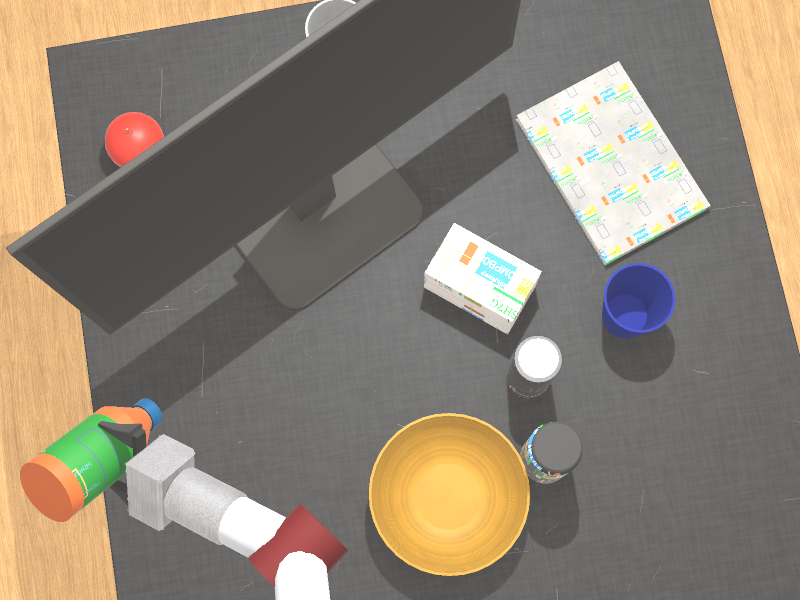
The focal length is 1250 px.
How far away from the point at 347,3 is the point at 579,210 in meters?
0.384

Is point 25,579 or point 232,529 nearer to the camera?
point 232,529

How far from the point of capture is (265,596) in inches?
58.41

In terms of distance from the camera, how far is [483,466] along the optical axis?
59.24 inches

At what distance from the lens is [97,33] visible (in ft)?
8.038

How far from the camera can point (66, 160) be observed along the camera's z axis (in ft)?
5.269

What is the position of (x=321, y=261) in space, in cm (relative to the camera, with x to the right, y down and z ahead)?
(-9.8, -4.8, 156.2)

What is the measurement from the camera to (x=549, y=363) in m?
1.405

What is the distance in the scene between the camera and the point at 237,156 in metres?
1.225

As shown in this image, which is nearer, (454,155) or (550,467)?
(550,467)

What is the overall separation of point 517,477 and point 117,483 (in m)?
0.498

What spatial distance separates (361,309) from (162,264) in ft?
0.992

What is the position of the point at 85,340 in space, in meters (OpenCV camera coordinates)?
(-0.390, 0.050, 1.554)

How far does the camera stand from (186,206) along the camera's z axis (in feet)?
4.095

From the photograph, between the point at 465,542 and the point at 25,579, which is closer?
the point at 465,542

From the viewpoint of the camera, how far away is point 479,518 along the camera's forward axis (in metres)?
1.495

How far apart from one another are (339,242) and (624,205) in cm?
35.9
